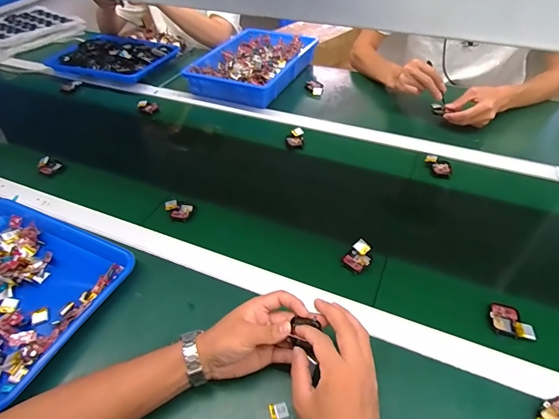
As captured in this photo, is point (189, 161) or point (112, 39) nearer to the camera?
point (112, 39)

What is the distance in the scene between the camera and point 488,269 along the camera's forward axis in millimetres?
1075

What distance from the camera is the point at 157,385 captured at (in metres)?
0.39

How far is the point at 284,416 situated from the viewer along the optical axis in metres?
0.41

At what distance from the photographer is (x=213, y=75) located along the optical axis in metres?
0.93

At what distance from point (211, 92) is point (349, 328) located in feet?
2.38

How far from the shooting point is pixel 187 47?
1118 mm

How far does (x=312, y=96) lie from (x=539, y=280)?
2.215 ft

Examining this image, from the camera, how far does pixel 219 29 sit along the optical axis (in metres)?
1.10

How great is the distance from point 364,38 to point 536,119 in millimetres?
480

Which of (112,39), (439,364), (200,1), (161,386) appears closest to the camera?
(200,1)

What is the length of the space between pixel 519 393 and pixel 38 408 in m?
0.52

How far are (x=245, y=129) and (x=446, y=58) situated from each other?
1.835 ft

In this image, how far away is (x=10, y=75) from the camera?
113.3cm

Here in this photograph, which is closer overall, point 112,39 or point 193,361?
point 193,361

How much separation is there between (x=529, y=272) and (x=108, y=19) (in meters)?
1.32

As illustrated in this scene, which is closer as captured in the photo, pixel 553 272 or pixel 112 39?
pixel 553 272

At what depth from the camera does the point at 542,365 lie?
454 millimetres

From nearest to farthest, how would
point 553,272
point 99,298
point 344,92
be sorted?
1. point 99,298
2. point 553,272
3. point 344,92

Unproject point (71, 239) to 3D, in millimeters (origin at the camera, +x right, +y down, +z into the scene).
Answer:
(-335, 48, 589)

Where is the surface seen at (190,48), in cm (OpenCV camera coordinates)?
(-27.2, -49.3, 111.9)

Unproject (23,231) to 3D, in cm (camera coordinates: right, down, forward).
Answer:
(-41.1, 3.6, 58.6)

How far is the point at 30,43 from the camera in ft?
3.86
